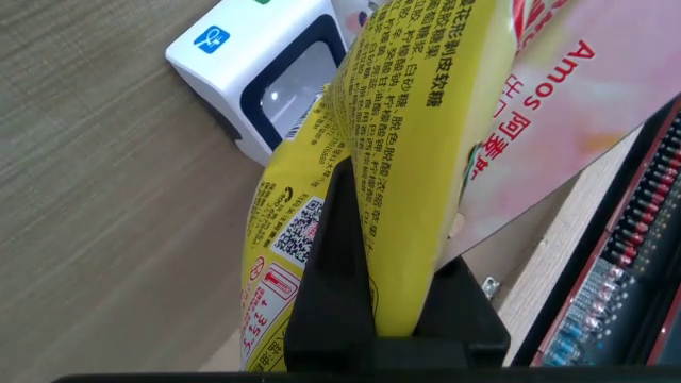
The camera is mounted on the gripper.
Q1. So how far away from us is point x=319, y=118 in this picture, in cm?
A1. 13.2

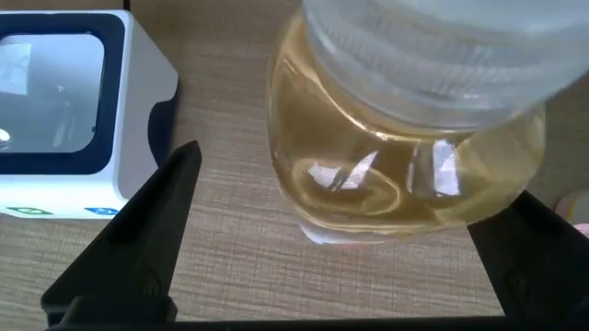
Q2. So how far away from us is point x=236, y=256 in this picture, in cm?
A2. 20.5

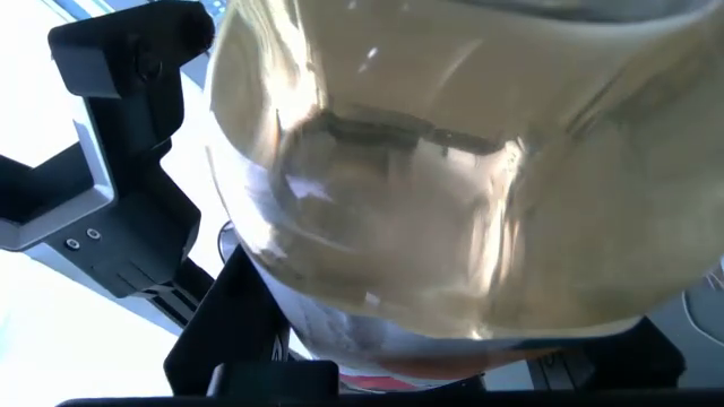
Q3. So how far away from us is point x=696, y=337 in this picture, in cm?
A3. 100.4

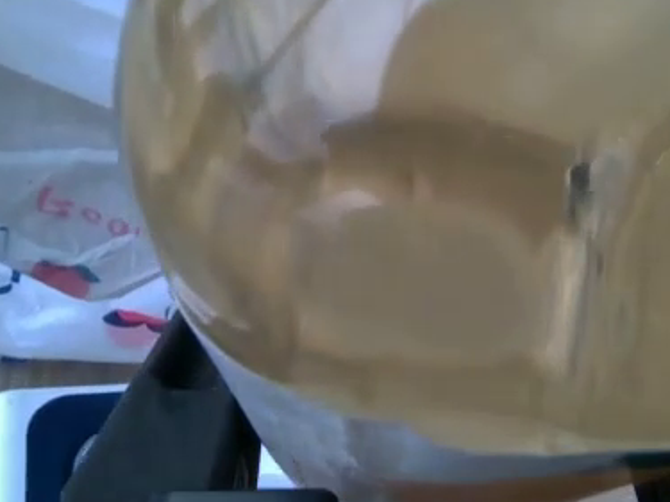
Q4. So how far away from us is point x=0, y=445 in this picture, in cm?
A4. 17.7

